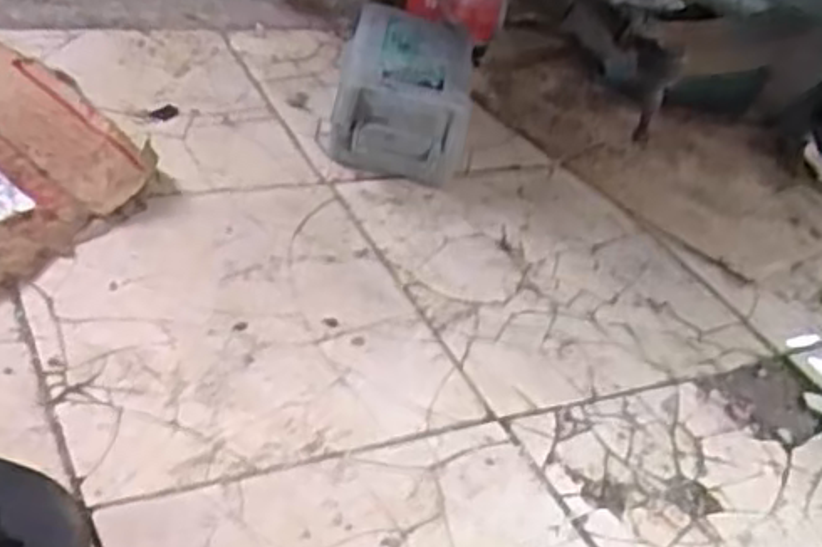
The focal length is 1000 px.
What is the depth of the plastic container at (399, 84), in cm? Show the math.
Opposite edges: (422, 17), (388, 174)
Actual size ≈ 19.7 cm
Size in the image = √((422 - 388)² + (174 - 17)²) = 161 px
Depth = focal length · actual size / size in the image = 1000 · 19.7 / 161 = 122.4 cm
